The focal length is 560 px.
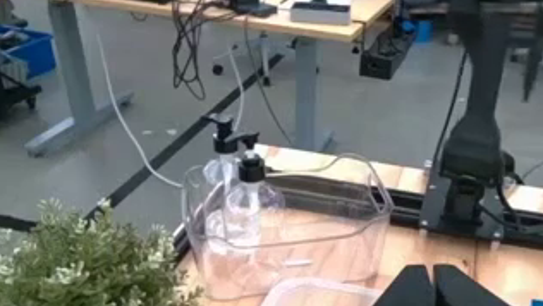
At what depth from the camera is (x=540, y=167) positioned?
261.9cm

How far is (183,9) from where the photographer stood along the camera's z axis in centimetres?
217.1

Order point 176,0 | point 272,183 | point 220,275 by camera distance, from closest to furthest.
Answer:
1. point 220,275
2. point 272,183
3. point 176,0

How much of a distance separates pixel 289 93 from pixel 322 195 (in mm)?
2616

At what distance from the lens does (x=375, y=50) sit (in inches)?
83.43

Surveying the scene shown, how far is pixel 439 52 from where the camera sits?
13.688ft

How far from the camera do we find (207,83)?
11.895ft

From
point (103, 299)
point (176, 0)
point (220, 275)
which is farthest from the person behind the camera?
point (176, 0)

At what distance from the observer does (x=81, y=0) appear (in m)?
2.290

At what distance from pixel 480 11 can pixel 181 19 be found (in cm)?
181.2

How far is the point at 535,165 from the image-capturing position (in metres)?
2.620

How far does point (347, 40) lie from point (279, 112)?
1.277m

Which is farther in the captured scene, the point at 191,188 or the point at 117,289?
the point at 191,188

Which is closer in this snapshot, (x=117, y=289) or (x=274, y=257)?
(x=117, y=289)

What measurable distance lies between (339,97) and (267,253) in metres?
2.734

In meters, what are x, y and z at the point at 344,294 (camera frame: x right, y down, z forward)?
(0.093, 0.180, 0.694)

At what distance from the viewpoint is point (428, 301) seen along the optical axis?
0.082m

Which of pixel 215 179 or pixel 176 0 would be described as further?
pixel 176 0

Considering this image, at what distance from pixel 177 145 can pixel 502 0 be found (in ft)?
8.383

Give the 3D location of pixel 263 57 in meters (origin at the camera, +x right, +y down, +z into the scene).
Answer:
(-0.029, -0.606, 3.707)

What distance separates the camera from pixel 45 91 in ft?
11.476

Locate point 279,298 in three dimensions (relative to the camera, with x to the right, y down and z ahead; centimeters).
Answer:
(1.1, 18.0, 68.9)

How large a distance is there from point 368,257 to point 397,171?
0.822 ft
